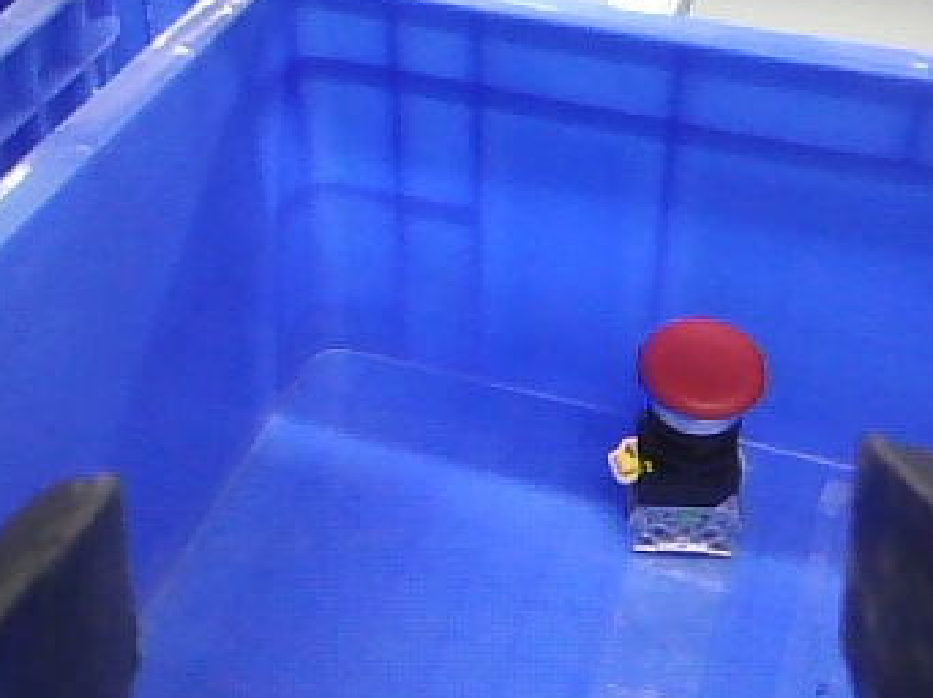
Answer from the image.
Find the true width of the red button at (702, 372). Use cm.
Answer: about 3.6 centimeters
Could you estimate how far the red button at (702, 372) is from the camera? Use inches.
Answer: about 15.3 inches
